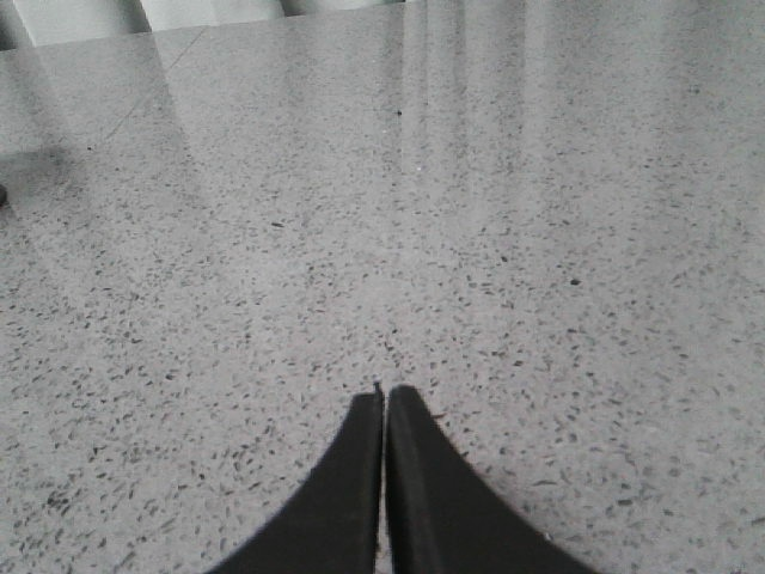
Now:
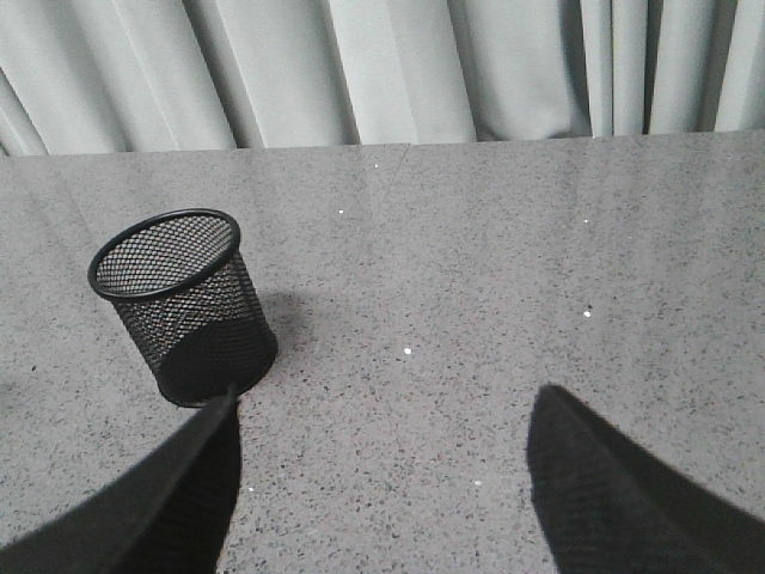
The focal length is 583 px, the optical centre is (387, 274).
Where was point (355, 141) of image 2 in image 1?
[144, 30]
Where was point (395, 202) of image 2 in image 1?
[184, 67]
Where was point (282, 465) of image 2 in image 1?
out of view
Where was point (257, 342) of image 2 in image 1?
out of view
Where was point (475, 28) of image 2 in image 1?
out of view
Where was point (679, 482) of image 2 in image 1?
on the gripper
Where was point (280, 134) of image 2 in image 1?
[50, 27]
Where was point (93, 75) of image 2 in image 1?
out of view
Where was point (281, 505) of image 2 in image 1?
out of view
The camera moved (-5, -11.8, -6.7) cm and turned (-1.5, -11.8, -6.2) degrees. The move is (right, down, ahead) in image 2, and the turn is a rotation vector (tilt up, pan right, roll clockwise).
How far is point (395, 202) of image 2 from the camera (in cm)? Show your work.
Match in image 1: (184, 67)
Lens distortion: small
With the camera's turn undone = (184, 67) rotated by (1.5, 11.8, 6.2) degrees = (333, 46)
Disparity in y = 46 - 202 = -156 px
Pixels from centre = 46 - 274 = -228 px
Depth = (focal length * move down - pixels from centre * move ahead) / disparity = (583 * (-11.8) - (-228) * (-6.7)) / (-156) = (-6879.4 - 1527.6) / (-156) = -8407 / (-156) = 53.9 cm
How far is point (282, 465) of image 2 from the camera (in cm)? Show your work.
Match in image 1: out of view, so can't triangulate
Estimated depth ~ 33.0 cm
